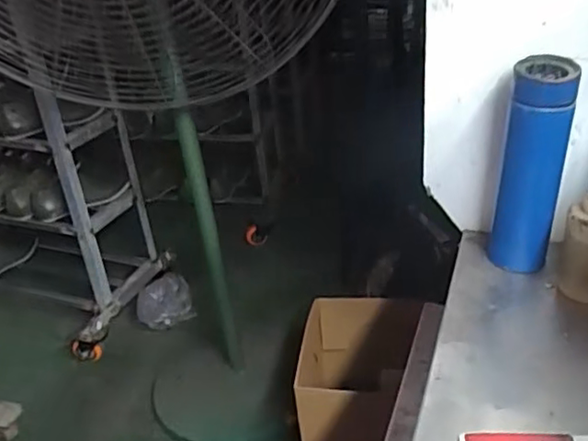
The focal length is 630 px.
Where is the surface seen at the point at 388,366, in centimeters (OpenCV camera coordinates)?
(19.5, 30.1, 128.0)

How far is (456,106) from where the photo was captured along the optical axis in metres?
0.69

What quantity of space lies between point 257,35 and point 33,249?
3.746 ft

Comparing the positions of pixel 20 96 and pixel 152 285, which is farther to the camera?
pixel 152 285

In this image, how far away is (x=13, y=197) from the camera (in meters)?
1.66

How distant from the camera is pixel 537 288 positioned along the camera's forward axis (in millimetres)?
658

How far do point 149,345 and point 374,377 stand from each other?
0.73 meters

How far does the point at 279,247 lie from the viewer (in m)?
1.99

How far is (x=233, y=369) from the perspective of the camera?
155.6cm

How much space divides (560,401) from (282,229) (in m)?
1.51

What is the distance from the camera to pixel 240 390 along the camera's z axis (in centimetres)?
147.3

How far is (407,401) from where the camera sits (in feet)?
2.22

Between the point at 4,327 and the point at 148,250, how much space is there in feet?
1.61

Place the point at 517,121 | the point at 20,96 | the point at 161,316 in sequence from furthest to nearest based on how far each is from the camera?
1. the point at 161,316
2. the point at 20,96
3. the point at 517,121

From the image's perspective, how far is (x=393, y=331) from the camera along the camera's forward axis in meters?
1.26

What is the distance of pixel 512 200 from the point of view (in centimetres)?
66.7

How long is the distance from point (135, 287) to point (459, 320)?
136.7cm

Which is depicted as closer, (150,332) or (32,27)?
(32,27)

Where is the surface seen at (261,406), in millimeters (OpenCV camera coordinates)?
(-72, 416, 1404)

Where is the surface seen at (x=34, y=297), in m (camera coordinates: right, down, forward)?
(-0.736, 0.219, 1.845)

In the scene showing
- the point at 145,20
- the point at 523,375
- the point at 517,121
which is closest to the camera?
the point at 523,375

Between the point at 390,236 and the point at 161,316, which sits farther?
the point at 161,316

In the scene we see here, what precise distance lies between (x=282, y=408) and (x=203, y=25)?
0.82 m
